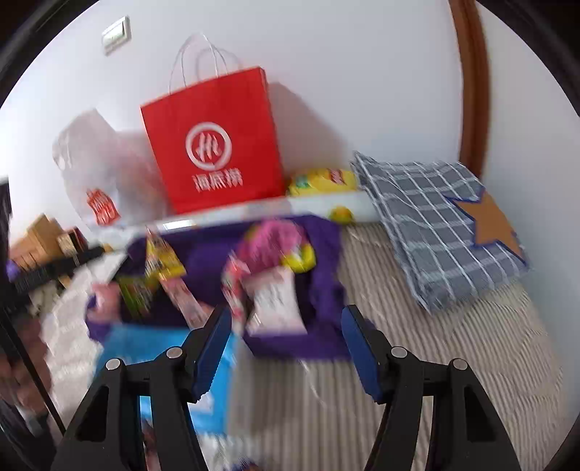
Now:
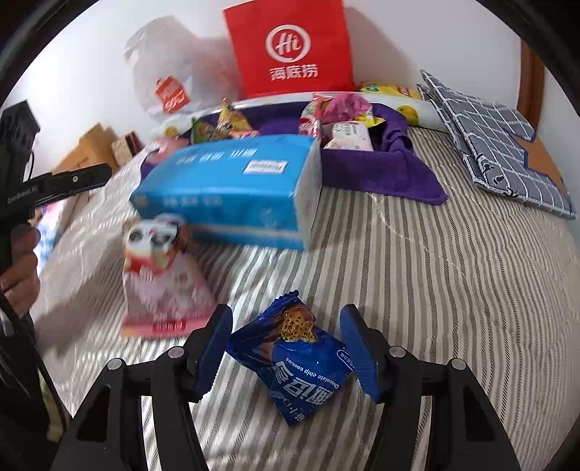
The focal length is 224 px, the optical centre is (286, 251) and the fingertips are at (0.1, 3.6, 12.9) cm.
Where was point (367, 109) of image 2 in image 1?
[293, 243]
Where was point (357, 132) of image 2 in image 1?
[282, 298]
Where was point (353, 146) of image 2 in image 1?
[279, 322]
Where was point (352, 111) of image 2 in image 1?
[278, 250]
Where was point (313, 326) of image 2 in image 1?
out of view
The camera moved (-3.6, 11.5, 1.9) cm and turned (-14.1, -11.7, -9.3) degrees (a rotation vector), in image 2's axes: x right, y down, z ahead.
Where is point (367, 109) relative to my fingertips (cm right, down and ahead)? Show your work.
Match in image 1: (293, 243)
Lens distortion: too large to triangulate
Estimated depth: about 22.8 cm
Right of the camera: about 10.3 cm
Down from the camera: about -18.0 cm
From the fingertips = (right, down, depth) - fingertips = (10.3, -18.0, 22.8) - (0.1, 3.6, 12.9) = (10.2, -21.6, 9.9) cm
Is that point where the fingertips would close? no
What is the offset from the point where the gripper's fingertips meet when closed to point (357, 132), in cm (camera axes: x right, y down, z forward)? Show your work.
Match in image 1: (282, 298)
Lens distortion: too large to triangulate
Estimated depth: about 19.3 cm
Right of the camera: about 7.2 cm
Down from the camera: about -11.9 cm
From the fingertips = (right, down, depth) - fingertips = (7.2, -11.9, 19.3) - (0.1, 3.6, 12.9) = (7.1, -15.5, 6.4) cm
Is that point where the fingertips would close? no
